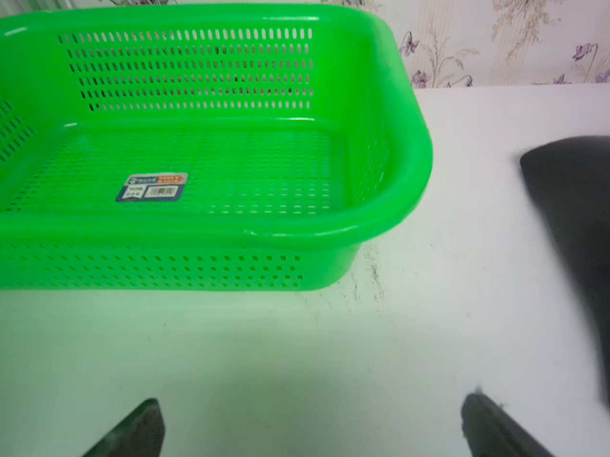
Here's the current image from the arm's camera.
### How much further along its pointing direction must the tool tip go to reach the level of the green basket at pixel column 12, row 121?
0.254 metres forward.

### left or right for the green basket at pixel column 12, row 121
Looks like left.

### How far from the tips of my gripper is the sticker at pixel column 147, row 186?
The gap is 0.259 metres.

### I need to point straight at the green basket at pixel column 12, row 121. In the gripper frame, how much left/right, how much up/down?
Move 0.289 metres left and 0.033 metres up.

